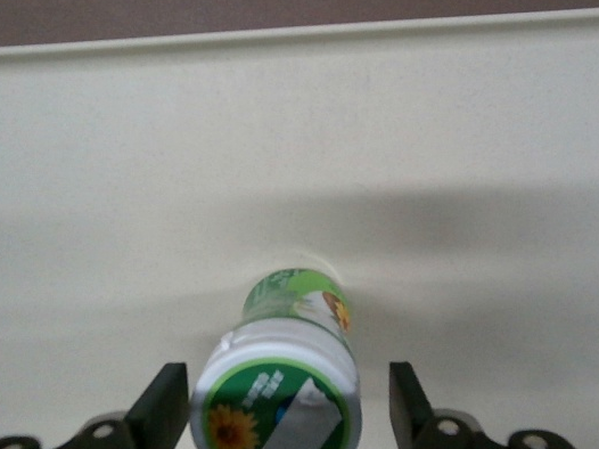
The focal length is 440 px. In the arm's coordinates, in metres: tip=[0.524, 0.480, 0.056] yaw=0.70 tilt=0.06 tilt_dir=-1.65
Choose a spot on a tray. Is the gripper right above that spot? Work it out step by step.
Tray: pixel (473, 170)
Going straight down, the gripper lands at: (289, 373)
Gap right in the image ≈ 0.079 m
Gap up in the image ≈ 0.066 m
Image right, in the arm's axes = (cos(yaw), sin(yaw)) = (cos(0.70), sin(0.70)) = (0.765, 0.644)
Image up, in the arm's axes = (-sin(yaw), cos(yaw)) = (-0.644, 0.765)
Move = gap right × image right + gap up × image up = 0.079 × (0.765, 0.644) + 0.066 × (-0.644, 0.765) = (0.018, 0.101) m
New position = tip + move = (0.524, 0.480) + (0.018, 0.101) = (0.542, 0.581) m
Distance to move = √(0.018² + 0.101²) = 0.103 m
Lined up (within 0.02 m)? 0.103 ≥ 0.02, so no
